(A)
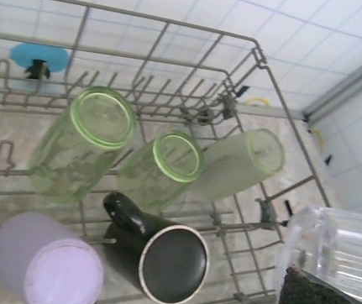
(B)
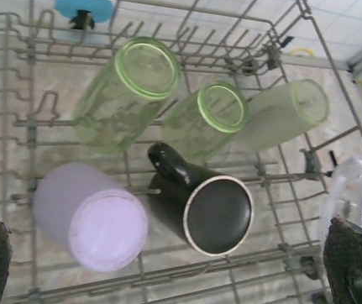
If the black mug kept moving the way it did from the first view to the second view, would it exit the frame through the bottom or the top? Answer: the top
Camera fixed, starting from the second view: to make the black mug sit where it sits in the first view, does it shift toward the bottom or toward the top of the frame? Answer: toward the bottom
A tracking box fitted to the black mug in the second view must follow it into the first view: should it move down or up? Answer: down
